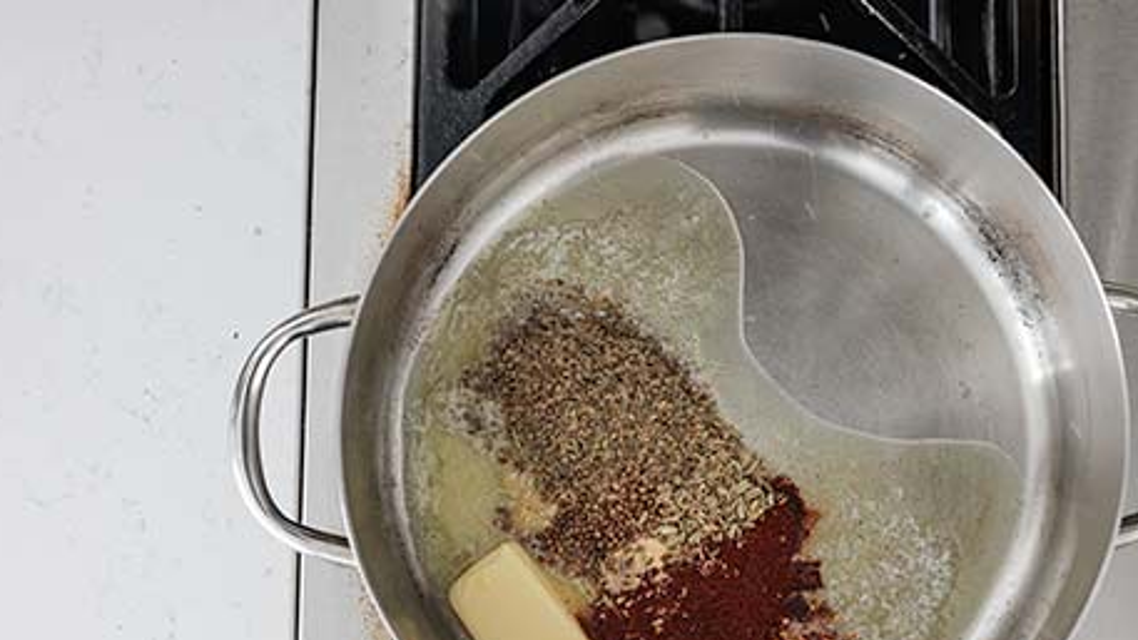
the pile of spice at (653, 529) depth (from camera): 36.3 inches.
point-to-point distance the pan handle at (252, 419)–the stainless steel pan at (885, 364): 10.5 inches.
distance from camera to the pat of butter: 35.6 inches.
